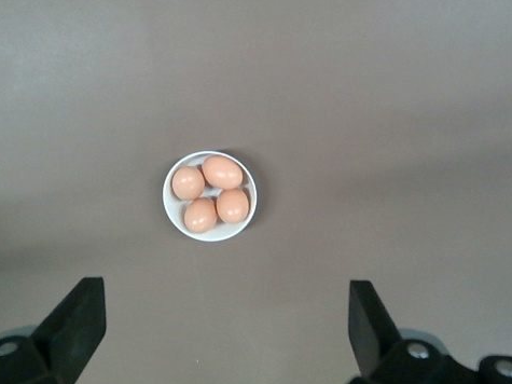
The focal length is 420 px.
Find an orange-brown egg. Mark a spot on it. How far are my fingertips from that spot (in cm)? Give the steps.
Where the fingertips would meet: at (230, 289), depth ≈ 16.4 cm
Orange-brown egg: at (232, 201), depth ≈ 51.3 cm
Forward = object depth - fingertip depth = 51.3 - 16.4 = 34.9 cm
Right of the fingertips ≈ -2.1 cm
Down from the fingertips ≈ 1.8 cm
Total distance = √(forward² + right² + down²) = √(34.9² + (-2.1)² + 1.8²) = 35.0 cm
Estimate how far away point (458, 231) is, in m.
0.580
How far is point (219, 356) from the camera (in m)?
0.616
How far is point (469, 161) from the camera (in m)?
0.564
